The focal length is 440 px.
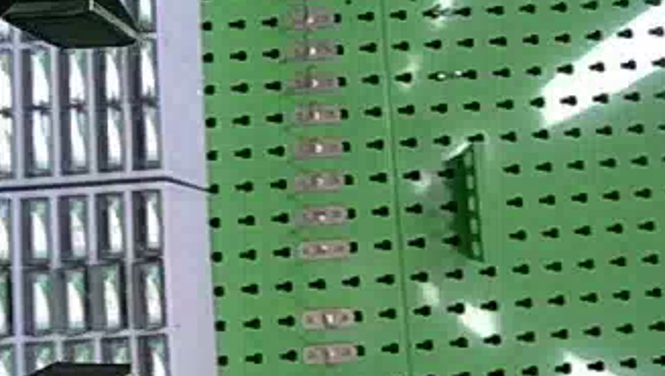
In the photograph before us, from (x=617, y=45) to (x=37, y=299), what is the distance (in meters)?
0.858

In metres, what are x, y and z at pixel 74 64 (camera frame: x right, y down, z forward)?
(-0.298, -0.143, 0.518)

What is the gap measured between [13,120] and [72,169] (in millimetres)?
90

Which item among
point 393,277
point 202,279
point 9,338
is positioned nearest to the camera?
point 9,338

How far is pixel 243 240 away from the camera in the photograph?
2.121 ft

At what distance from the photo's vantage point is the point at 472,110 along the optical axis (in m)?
0.669

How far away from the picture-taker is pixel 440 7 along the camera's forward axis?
68.0 cm

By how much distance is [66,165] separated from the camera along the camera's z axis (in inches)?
20.10

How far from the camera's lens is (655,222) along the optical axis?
0.638 meters

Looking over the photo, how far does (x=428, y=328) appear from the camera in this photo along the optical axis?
24.68 inches

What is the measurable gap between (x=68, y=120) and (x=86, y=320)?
0.227m

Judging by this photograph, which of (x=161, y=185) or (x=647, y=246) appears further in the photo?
(x=647, y=246)

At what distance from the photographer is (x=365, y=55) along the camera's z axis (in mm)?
674

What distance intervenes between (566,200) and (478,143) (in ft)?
0.578

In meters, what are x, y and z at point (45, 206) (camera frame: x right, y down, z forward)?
(-0.320, 0.021, 0.496)

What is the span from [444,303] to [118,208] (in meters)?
0.447

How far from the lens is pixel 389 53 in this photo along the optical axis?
26.53 inches

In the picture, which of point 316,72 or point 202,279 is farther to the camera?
point 316,72

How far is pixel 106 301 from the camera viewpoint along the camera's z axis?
1.537ft

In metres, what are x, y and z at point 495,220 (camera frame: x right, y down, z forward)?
(0.242, 0.049, 0.644)

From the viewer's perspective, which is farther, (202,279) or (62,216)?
(202,279)

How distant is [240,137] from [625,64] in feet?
1.978

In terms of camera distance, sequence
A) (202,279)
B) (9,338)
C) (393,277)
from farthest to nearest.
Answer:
(393,277), (202,279), (9,338)
